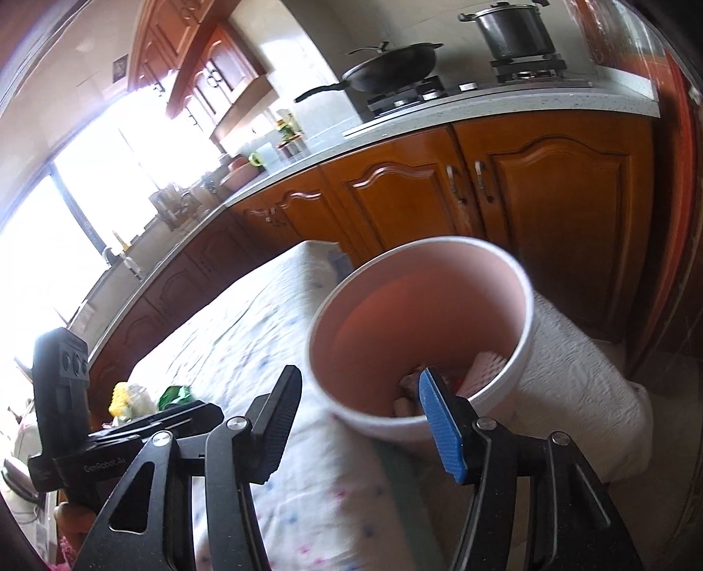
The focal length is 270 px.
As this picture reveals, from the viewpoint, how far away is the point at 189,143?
1.587m

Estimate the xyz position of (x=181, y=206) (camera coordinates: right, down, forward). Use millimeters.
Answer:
(-1203, -649, 1486)

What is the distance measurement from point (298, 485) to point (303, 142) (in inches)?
55.42

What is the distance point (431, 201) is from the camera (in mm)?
673

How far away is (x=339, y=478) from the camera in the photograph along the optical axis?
167 mm

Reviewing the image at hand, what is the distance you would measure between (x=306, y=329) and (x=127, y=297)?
186.5cm

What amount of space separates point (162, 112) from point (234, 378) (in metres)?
2.207

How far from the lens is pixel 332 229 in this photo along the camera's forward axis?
1.029m

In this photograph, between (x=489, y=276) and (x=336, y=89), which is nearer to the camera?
(x=489, y=276)

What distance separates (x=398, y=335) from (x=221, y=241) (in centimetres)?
144.2

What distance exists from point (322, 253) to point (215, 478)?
493mm

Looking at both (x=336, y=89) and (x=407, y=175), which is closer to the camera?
(x=407, y=175)

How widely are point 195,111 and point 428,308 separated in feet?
6.451

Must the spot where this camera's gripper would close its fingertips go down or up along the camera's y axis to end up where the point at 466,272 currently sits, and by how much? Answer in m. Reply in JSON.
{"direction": "up", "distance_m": 0.068}

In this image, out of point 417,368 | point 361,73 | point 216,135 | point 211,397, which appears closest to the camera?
point 211,397

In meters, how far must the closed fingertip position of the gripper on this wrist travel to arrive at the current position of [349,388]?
0.143

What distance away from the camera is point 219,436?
67mm

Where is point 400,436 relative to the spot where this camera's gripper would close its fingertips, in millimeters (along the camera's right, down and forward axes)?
(28, 55, 35)

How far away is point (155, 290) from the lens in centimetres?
120.7

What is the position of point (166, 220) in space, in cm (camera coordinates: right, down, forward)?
(-130.4, -55.2, 145.4)

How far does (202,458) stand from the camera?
0.205 ft

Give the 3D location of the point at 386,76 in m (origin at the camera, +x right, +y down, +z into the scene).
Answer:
(0.089, -0.681, 0.606)

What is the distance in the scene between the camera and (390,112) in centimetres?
71.3

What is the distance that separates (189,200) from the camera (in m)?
1.517

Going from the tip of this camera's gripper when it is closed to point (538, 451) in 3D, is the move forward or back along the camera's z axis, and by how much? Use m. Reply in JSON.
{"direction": "back", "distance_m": 0.067}

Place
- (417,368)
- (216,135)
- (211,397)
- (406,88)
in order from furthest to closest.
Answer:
(216,135) → (406,88) → (417,368) → (211,397)

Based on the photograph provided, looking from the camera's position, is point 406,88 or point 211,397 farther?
point 406,88
